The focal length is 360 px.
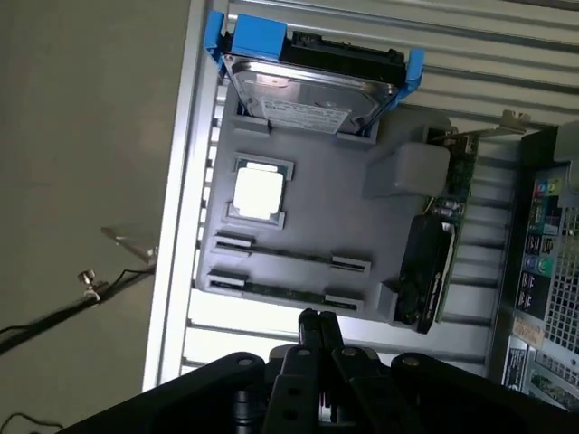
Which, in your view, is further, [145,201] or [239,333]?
[145,201]

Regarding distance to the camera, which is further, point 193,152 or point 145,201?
point 145,201

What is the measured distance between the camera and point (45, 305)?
1220 millimetres

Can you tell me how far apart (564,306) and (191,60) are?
1.274ft

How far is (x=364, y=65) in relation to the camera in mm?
190

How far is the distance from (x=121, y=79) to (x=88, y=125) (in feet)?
0.64

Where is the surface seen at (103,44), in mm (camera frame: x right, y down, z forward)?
(-631, -600, 1199)

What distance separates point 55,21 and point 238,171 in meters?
1.32

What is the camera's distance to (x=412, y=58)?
0.18 metres

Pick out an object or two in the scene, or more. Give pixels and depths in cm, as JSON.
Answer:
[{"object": "grey tray", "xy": [317, 226], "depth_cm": 33.9}, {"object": "dark green ram", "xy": [285, 293], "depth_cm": 33.3}, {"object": "silver processor", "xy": [260, 193], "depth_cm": 32.5}, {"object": "silver hard drive", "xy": [308, 96], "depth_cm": 22.0}]

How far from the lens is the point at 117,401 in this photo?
1.24m

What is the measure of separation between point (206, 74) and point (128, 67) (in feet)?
3.43

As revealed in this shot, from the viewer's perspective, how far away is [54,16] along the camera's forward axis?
120.1 cm

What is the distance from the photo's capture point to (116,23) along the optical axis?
1197 millimetres

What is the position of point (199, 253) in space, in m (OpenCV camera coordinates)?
(-0.087, 0.032, 0.348)

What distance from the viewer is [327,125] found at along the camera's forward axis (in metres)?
0.29

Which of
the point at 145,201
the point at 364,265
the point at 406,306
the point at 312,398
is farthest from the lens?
the point at 145,201

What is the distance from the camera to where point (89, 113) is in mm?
1203
